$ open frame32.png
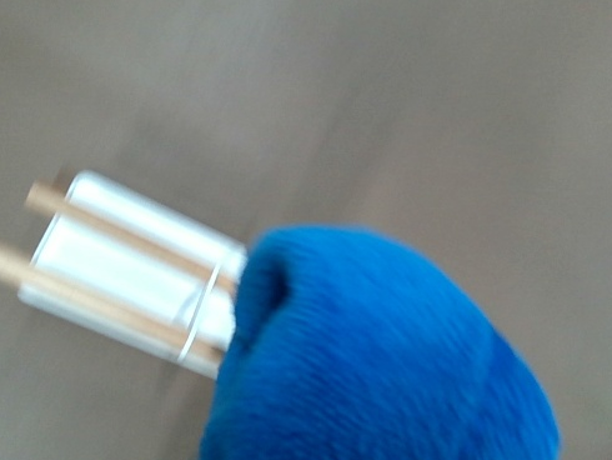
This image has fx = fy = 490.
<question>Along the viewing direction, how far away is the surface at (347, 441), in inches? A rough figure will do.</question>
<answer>Around 4 inches</answer>
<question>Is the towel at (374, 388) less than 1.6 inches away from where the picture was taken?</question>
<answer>No</answer>
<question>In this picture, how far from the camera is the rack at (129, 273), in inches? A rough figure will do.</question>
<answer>Around 15 inches</answer>
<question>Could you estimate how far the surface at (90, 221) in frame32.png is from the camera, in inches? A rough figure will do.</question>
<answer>Around 11 inches</answer>
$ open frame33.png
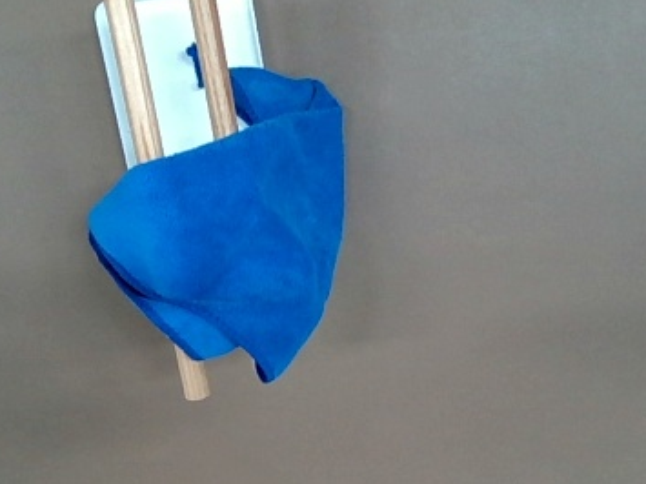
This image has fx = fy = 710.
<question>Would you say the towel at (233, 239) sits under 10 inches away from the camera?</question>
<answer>No</answer>
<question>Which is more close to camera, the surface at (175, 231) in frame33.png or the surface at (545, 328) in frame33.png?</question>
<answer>The surface at (175, 231) in frame33.png</answer>
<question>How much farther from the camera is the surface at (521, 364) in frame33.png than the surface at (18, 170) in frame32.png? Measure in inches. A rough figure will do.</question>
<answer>7 inches</answer>
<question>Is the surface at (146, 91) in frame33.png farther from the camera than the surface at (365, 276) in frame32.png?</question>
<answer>Yes</answer>
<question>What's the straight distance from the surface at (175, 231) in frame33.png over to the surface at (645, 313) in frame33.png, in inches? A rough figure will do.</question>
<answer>Around 15 inches</answer>
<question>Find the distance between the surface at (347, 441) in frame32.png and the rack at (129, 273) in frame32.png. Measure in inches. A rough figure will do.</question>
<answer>Around 13 inches</answer>
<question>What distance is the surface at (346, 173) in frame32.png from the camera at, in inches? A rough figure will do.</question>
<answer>Around 18 inches</answer>
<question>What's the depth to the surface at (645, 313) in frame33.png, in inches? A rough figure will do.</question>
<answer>Around 22 inches</answer>
